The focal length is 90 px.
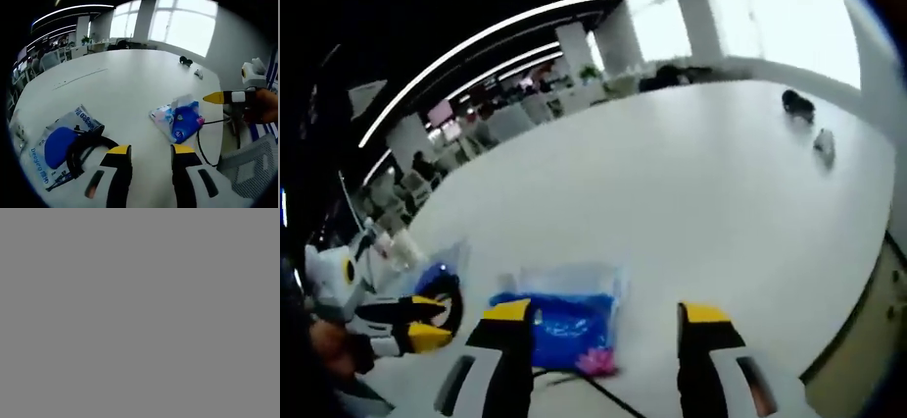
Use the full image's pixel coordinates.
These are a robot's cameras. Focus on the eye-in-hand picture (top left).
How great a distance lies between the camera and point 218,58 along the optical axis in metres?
1.363

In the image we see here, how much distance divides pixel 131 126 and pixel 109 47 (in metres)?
2.721

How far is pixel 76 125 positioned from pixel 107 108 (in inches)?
3.88

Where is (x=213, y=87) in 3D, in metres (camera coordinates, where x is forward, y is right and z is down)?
(0.539, 0.475, -0.140)

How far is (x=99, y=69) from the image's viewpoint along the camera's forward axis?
1.306 feet

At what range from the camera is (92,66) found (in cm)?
43.2

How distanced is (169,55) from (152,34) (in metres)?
1.742

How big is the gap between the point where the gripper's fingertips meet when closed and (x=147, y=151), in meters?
0.050

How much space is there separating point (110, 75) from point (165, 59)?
2.210 ft

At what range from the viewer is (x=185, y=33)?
158.9cm

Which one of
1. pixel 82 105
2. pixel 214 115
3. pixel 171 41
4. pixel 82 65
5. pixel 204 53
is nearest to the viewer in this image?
pixel 82 105

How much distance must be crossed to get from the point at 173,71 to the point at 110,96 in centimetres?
45.8

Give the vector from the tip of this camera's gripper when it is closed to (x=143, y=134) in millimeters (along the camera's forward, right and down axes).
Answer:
(64, -7, 8)

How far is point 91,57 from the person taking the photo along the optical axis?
60.1cm

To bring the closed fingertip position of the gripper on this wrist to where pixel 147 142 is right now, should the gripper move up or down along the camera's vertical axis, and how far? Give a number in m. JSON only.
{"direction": "down", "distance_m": 0.022}

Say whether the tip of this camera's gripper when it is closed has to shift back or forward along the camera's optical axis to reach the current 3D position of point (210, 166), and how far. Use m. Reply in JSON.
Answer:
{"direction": "back", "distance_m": 0.071}

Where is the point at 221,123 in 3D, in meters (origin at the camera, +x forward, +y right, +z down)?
(0.263, 0.281, 0.062)

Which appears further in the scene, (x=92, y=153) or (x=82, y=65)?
(x=82, y=65)

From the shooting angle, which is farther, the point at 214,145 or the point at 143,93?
the point at 143,93

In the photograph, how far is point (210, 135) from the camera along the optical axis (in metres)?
0.214

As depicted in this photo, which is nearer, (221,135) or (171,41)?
(221,135)

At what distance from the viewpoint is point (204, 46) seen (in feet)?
4.840

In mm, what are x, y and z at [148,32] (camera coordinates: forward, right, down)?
(2086, 12, -2221)

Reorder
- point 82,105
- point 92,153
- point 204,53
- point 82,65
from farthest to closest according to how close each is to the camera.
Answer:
point 204,53 → point 82,65 → point 82,105 → point 92,153

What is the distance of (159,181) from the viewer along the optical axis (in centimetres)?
11.9

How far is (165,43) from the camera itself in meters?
2.043

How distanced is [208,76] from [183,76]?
1.614 feet
